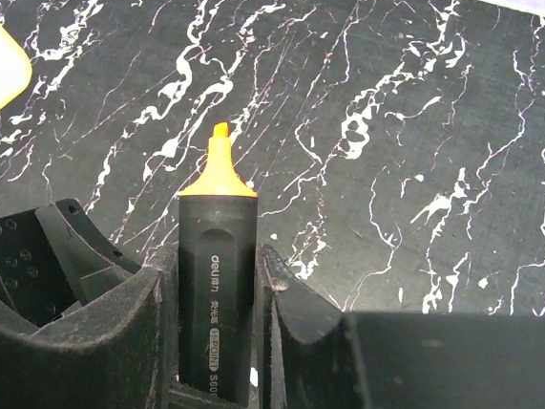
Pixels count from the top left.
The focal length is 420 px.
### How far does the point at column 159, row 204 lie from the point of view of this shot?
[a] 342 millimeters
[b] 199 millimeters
[a]

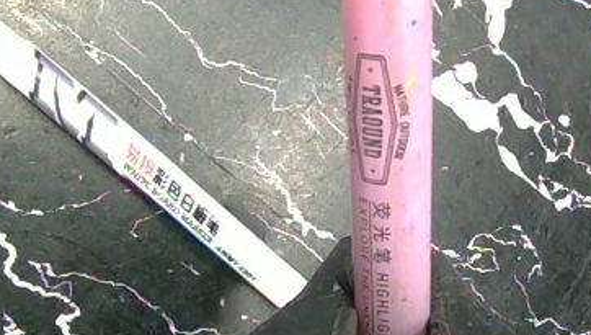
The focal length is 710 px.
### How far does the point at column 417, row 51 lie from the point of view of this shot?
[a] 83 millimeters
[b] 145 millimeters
[a]

